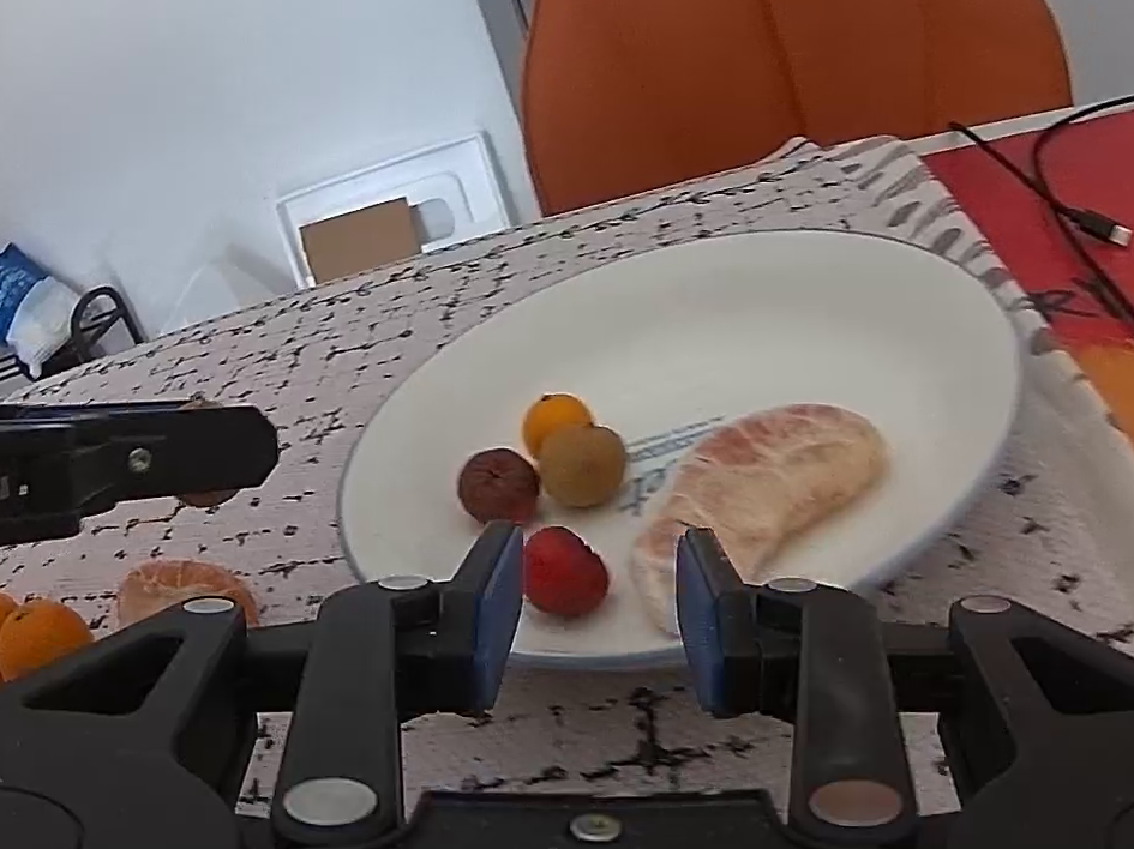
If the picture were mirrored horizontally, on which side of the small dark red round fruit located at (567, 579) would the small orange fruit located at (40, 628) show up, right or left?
Right.
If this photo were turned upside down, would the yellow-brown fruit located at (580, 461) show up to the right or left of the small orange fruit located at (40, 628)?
Left.
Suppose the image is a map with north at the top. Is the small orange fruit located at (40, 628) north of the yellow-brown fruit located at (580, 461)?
No.
